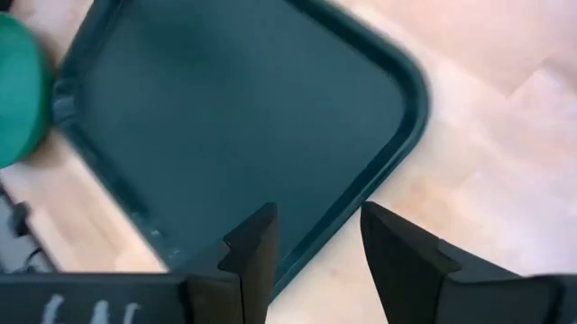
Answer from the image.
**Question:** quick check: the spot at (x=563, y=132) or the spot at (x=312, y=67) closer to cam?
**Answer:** spot at (x=563, y=132)

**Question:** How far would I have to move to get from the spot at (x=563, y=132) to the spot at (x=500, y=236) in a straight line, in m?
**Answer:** 0.098

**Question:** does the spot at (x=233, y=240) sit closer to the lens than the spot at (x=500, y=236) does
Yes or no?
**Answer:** yes

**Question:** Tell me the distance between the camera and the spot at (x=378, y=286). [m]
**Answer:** 0.088

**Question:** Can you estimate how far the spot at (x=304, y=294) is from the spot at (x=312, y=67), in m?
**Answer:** 0.243

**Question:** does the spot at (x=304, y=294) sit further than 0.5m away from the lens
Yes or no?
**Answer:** no

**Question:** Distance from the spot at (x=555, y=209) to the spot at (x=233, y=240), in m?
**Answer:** 0.283

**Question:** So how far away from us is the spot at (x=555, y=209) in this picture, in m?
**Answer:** 0.237

